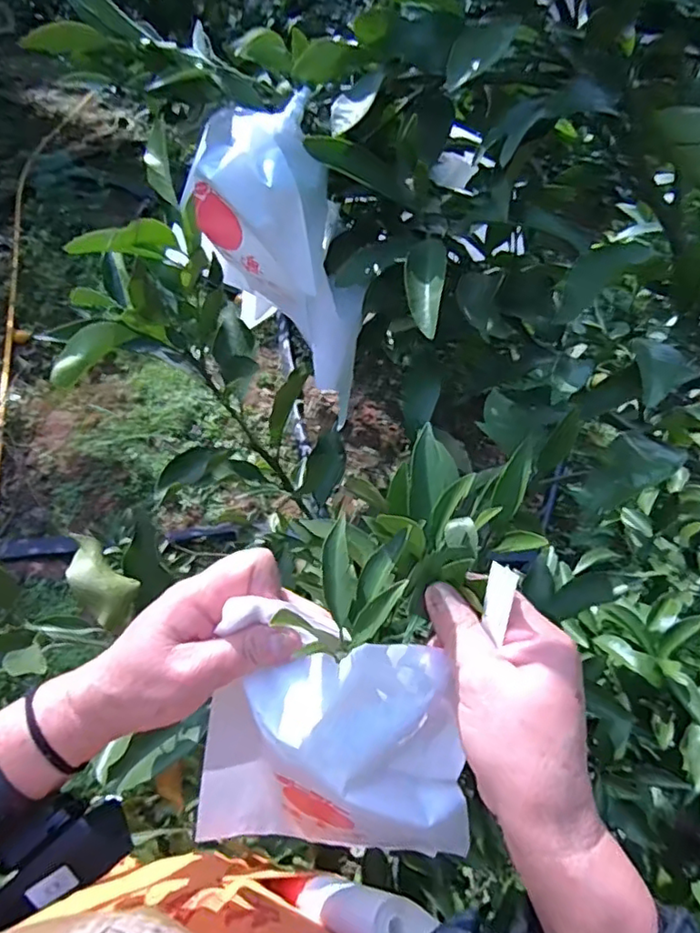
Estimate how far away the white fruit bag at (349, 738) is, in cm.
33.2
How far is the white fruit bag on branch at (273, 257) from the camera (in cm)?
43.7
